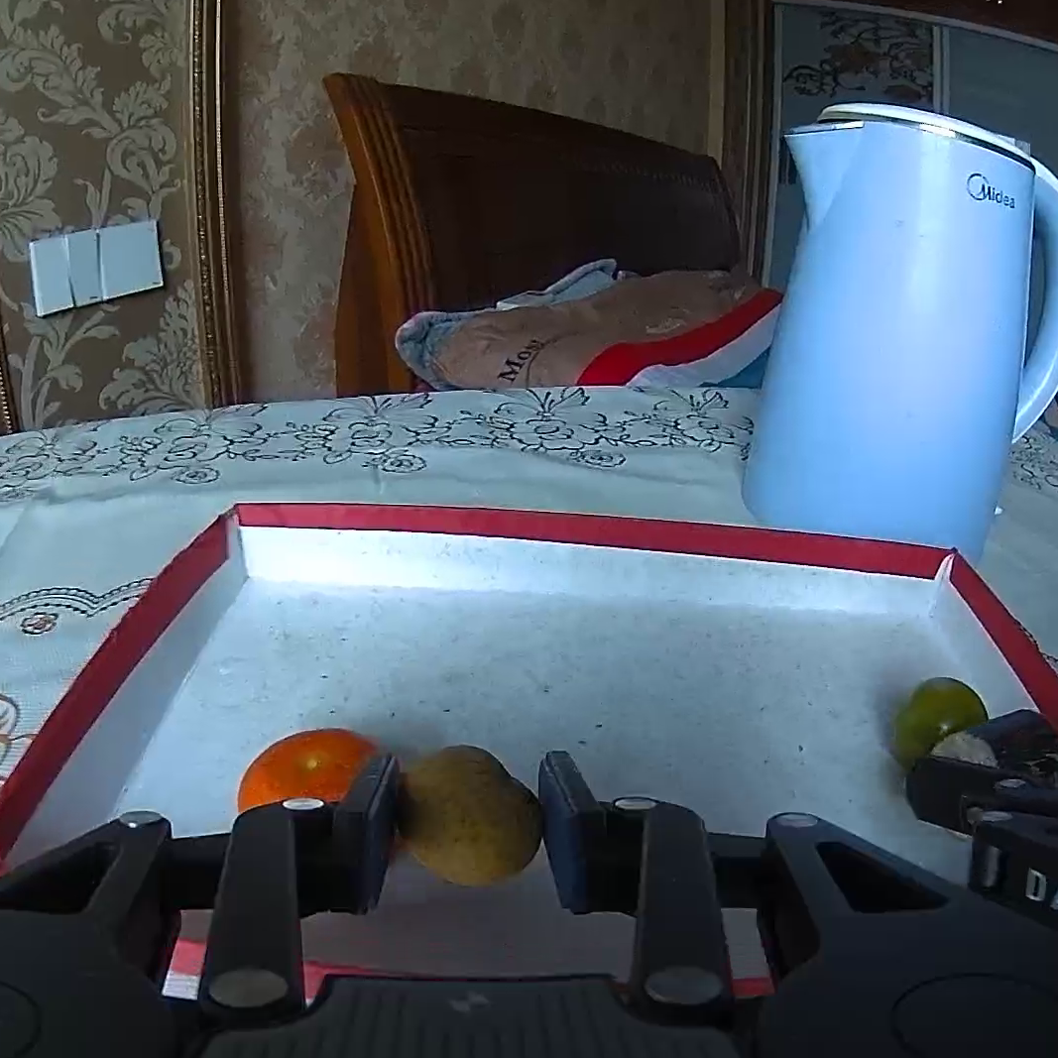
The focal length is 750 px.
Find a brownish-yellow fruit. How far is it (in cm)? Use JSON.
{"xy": [472, 824], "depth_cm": 13.4}
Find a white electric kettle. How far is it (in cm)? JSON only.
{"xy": [896, 390], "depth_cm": 30.0}
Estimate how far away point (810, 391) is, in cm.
33.0
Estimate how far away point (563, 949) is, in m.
0.167
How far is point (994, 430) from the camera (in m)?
0.304
